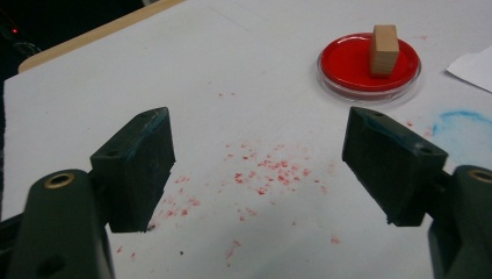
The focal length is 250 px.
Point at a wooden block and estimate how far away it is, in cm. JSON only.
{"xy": [384, 49], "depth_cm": 17.7}
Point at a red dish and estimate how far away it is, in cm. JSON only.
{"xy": [348, 62], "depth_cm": 21.3}
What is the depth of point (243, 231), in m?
0.153
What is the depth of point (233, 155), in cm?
19.0
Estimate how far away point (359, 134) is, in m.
0.098
